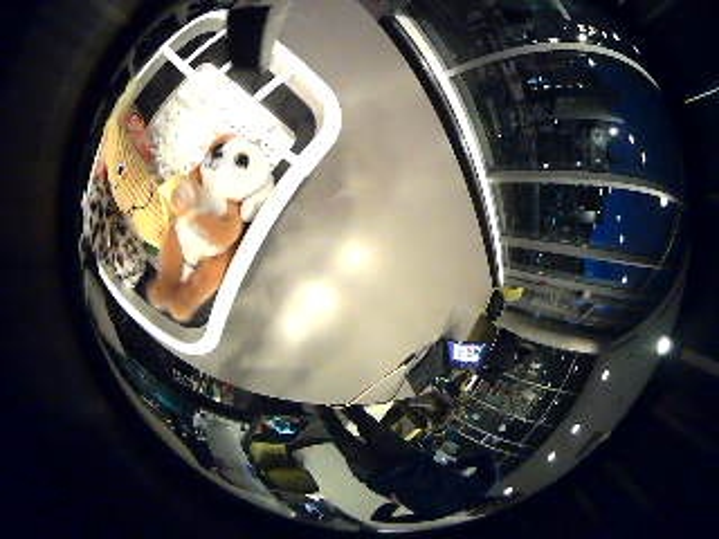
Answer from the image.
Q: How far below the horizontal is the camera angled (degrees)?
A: 53°
